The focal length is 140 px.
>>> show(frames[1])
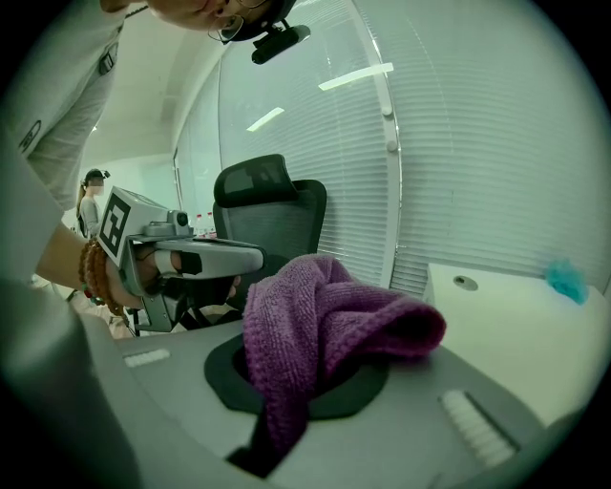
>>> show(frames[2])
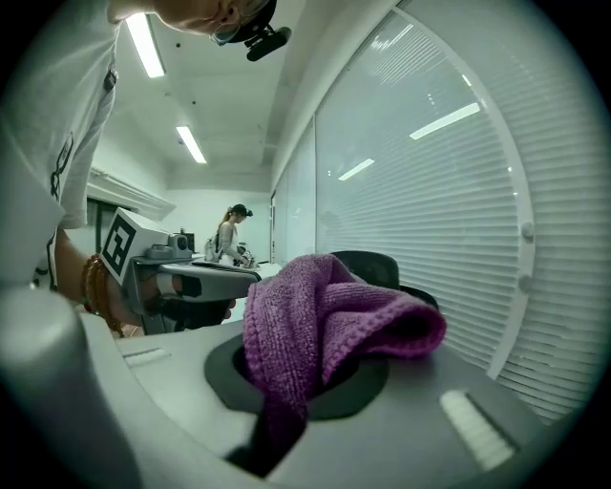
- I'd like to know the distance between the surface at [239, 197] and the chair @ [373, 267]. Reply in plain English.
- The chair @ [373, 267] lies at a distance from the surface at [239, 197] of about 435.0 cm.
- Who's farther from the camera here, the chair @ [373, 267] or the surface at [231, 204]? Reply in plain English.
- Between the chair @ [373, 267] and the surface at [231, 204], the more distant from the lens is the surface at [231, 204].
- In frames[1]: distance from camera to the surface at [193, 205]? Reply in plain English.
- From the lens, the surface at [193, 205] is about 183.8 cm away.
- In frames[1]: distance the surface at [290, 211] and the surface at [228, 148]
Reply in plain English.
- The segment joining the surface at [290, 211] and the surface at [228, 148] has a length of 79.7 cm.
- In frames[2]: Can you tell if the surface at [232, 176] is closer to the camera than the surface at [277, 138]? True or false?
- false
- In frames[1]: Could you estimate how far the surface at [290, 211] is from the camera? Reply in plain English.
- Seen from the camera, the surface at [290, 211] lies at a depth of 53.1 cm.
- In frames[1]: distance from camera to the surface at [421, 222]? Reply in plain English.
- Relative to the camera, the surface at [421, 222] sits at a depth of 36.2 cm.
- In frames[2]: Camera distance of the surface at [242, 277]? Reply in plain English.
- The image puts the surface at [242, 277] at a depth of 13.5 cm.
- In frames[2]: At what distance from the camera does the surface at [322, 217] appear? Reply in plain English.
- Seen from the camera, the surface at [322, 217] lies at a depth of 108.2 cm.
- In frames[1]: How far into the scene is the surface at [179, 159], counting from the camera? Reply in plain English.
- From the lens, the surface at [179, 159] is about 202.5 cm away.
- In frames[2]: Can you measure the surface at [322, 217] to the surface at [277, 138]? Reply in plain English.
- Between the surface at [322, 217] and the surface at [277, 138], the distance is 305.2 cm.
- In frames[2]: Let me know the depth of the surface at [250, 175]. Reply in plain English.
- The z-distance from the camera to the surface at [250, 175] is 405.7 cm.
